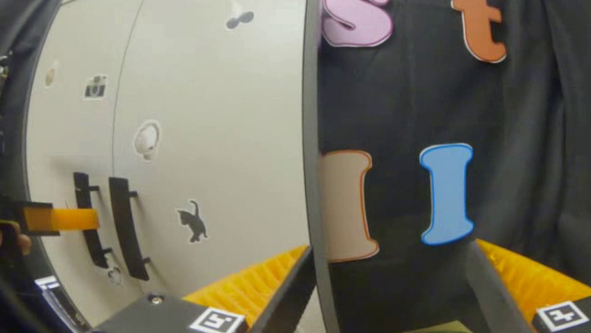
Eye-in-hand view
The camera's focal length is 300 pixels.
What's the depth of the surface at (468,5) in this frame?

Approximately 64.5 cm

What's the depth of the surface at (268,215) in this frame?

Approximately 32.9 cm

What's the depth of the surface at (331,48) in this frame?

Approximately 69.3 cm

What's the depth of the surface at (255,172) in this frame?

Approximately 32.8 cm

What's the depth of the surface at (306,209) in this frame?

Approximately 32.5 cm

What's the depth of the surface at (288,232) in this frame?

Approximately 32.8 cm

